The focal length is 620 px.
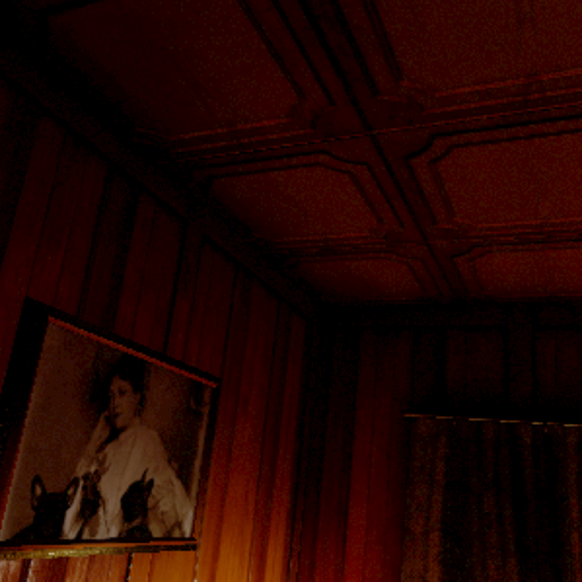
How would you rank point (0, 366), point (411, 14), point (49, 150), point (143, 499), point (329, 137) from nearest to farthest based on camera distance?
point (411, 14) < point (0, 366) < point (49, 150) < point (329, 137) < point (143, 499)

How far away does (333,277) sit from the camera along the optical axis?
10.1 ft

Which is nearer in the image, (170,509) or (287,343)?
(170,509)

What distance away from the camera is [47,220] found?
1677 millimetres

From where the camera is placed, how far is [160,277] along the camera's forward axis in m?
2.16

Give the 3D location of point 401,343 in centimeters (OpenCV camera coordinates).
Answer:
(58, 28, 336)

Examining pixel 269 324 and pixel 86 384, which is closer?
pixel 86 384

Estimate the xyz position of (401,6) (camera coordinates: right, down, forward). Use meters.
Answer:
(0.24, -0.62, 1.37)

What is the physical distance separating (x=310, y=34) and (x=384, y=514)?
2.40 meters

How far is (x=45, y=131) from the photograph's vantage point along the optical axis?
1679mm

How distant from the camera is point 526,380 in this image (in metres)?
3.07

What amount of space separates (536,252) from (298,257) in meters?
1.00

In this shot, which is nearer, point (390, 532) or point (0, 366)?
point (0, 366)

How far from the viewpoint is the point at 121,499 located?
75.4 inches

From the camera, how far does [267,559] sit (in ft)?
9.43

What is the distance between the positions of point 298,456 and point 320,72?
217 cm

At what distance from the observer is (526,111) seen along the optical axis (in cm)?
169

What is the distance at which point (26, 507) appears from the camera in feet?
5.14

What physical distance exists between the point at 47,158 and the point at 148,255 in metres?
0.52

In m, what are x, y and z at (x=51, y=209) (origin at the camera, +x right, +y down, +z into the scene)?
(-0.67, -0.23, 1.69)

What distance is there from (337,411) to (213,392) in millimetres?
1120

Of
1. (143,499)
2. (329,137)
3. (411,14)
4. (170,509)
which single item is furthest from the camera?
(170,509)

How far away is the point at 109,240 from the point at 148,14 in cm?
71
